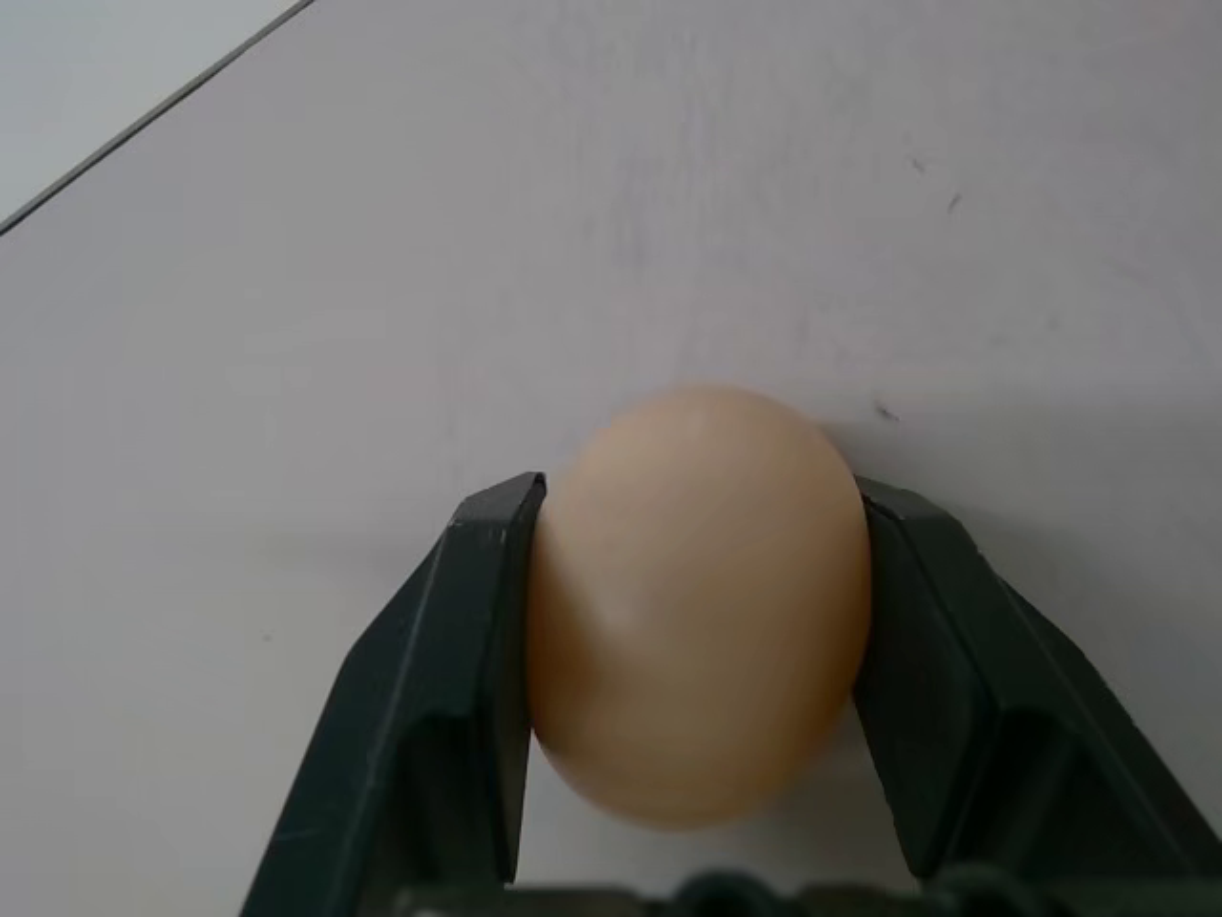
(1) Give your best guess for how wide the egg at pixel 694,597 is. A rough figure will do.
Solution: Around 0.04 meters
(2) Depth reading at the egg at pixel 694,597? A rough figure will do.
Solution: Around 0.07 meters
